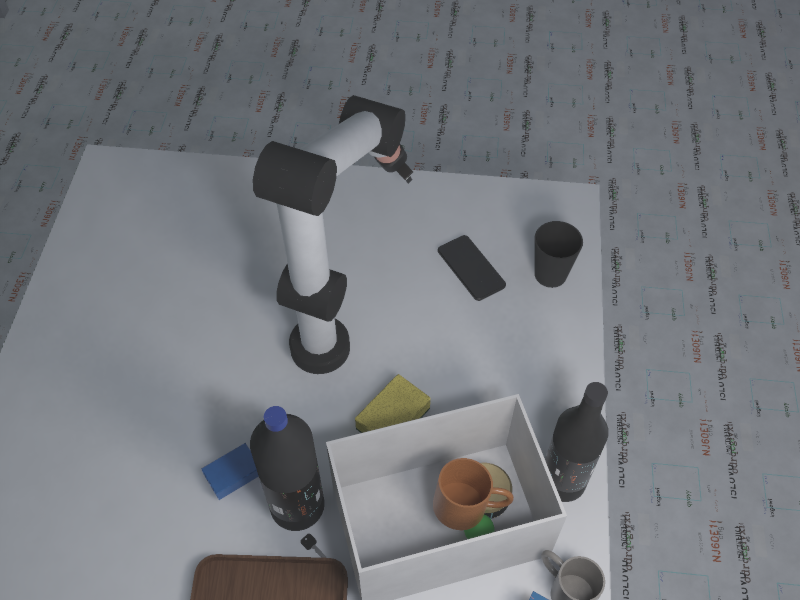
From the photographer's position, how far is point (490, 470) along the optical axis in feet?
4.689

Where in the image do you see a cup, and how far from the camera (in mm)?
(555,245), 1674 mm

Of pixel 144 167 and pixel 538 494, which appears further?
pixel 144 167

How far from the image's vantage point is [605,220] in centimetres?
272.9

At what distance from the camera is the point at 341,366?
158.1 cm

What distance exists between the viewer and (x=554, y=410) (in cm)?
153.2

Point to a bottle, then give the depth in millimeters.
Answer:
(288, 469), 1221 millimeters

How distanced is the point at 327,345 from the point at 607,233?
1.410m

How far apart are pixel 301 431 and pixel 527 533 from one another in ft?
1.154

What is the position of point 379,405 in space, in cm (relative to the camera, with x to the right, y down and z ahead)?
(-3.4, 17.6, 149.4)

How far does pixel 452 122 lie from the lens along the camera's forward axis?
2.966 metres

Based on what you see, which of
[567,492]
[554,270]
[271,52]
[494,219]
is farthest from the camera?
[271,52]

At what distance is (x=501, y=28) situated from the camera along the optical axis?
3.236 m

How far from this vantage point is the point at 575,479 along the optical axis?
1364 mm

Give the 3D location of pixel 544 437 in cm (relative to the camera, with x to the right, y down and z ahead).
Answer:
(24.3, 23.1, 150.4)

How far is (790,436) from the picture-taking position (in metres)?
2.321

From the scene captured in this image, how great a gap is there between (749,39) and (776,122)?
41.7 cm

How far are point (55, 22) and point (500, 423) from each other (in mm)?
2613

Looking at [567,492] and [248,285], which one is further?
[248,285]
